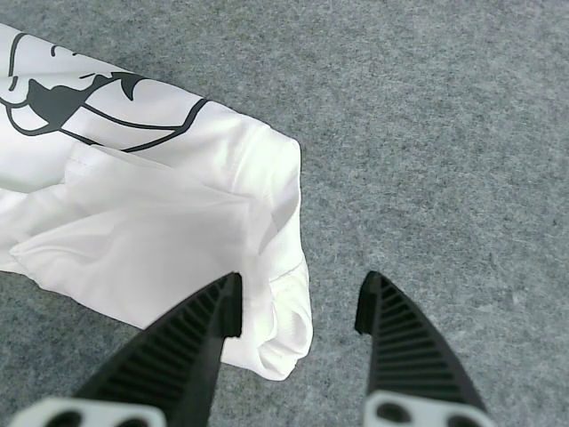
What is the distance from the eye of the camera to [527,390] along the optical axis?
0.197 meters

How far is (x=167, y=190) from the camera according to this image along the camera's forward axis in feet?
0.580

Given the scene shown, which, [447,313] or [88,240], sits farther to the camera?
[447,313]

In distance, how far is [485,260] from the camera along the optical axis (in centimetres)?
21.7

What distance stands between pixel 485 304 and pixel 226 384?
0.138 m

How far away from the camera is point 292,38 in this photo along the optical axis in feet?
0.857

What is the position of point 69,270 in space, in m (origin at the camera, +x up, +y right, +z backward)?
(-0.025, -0.095, -0.173)

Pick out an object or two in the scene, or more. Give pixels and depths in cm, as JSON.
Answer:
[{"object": "white shirt", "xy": [151, 213], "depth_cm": 17.4}]

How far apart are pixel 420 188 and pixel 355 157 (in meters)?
0.041

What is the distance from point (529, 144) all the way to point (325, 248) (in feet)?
0.453

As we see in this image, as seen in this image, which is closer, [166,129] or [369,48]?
[166,129]

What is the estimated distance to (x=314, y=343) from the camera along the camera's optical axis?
0.202 metres

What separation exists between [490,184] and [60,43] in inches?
11.02

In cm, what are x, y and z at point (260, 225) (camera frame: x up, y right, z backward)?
(-0.5, -1.4, -18.2)

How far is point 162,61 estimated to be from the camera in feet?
0.837

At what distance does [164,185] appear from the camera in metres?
0.177

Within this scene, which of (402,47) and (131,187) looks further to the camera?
(402,47)

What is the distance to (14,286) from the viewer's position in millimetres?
210
